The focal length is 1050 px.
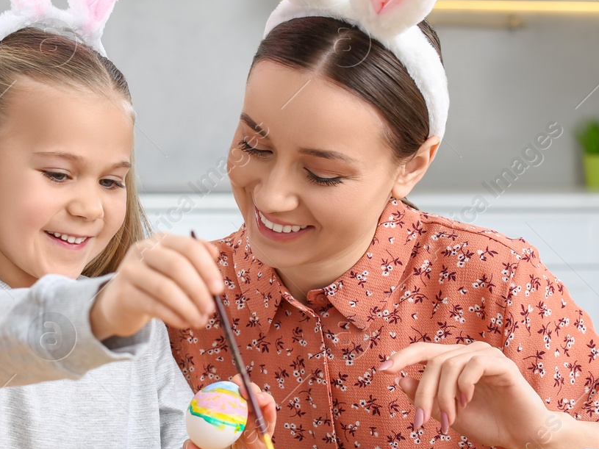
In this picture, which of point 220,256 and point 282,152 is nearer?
point 282,152

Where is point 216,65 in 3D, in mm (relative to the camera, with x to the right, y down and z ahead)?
(-271, -521, 3406)

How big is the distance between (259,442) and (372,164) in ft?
1.20

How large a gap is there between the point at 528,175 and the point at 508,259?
7.79 feet

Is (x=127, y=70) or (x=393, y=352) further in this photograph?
(x=127, y=70)

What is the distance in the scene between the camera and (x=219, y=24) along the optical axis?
11.2 feet

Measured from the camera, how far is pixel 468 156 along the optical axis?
3.59m

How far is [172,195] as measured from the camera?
2848mm

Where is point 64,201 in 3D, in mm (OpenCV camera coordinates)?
(-265, -25, 1165)

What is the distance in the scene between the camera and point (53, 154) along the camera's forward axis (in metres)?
1.16

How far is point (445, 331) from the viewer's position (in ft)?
4.49

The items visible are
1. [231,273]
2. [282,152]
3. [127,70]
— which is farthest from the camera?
[127,70]

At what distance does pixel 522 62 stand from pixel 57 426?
2726 millimetres

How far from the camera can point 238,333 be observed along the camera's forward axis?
4.61 feet

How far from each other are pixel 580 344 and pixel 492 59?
235 centimetres

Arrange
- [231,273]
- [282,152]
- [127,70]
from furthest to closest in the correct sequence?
[127,70]
[231,273]
[282,152]

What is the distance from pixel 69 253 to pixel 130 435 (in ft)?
0.76

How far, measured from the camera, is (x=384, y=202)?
1345mm

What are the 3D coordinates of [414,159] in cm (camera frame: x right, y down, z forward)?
(15, -8, 137)

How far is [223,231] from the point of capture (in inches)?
113

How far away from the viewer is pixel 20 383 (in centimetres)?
92

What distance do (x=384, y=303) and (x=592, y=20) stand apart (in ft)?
8.38
